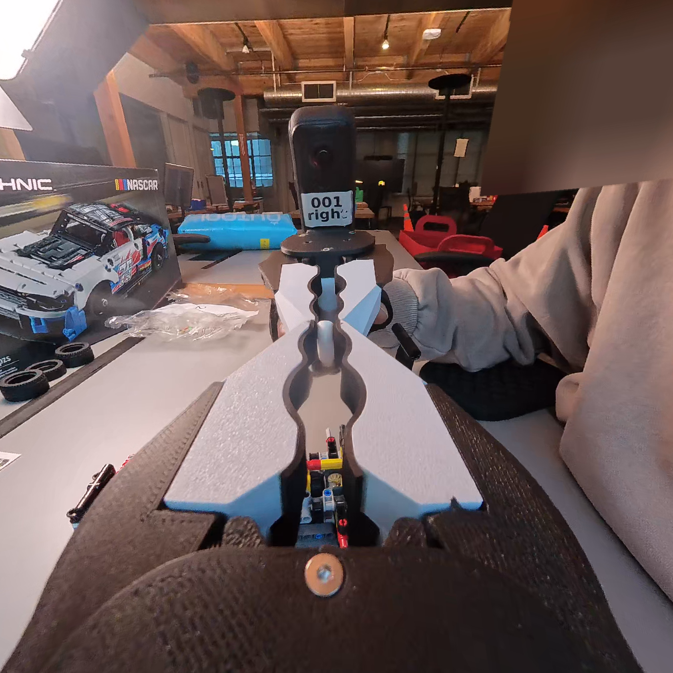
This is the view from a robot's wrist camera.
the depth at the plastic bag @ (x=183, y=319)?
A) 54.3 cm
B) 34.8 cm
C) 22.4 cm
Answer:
A)
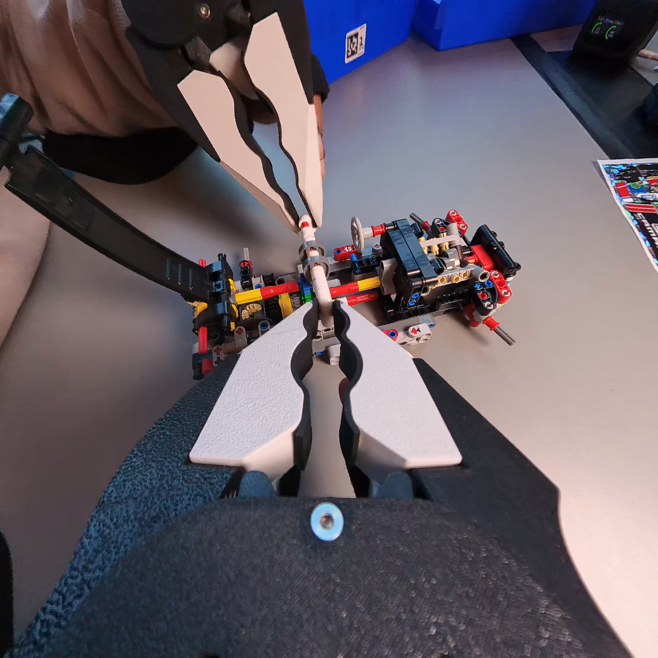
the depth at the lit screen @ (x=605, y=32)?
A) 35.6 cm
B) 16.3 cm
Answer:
A)
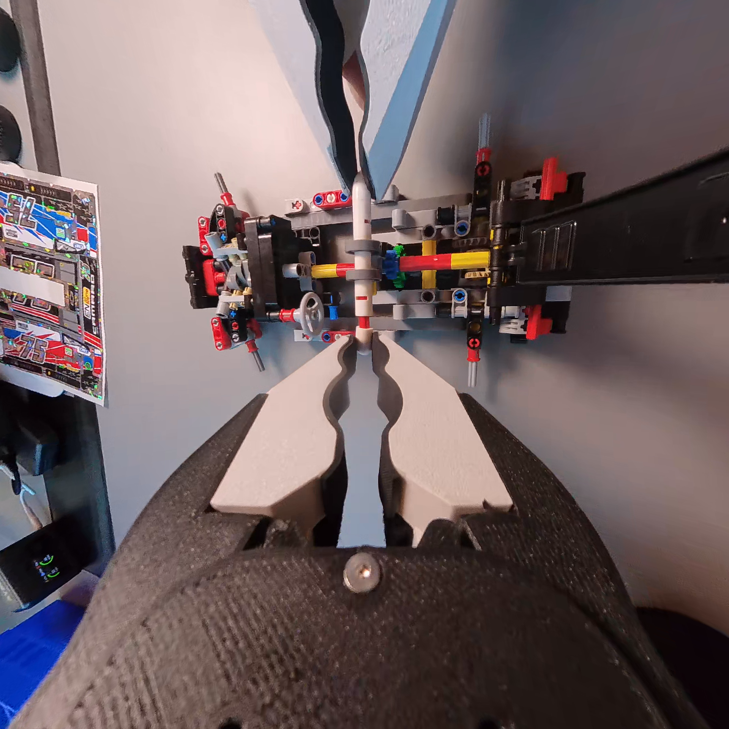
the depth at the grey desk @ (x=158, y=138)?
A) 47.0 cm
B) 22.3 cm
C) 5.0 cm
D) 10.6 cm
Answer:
B)
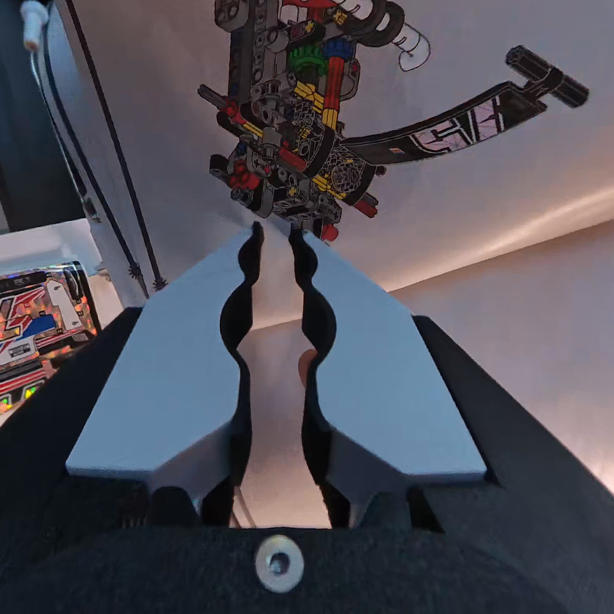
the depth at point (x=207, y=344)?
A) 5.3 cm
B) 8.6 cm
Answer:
B)
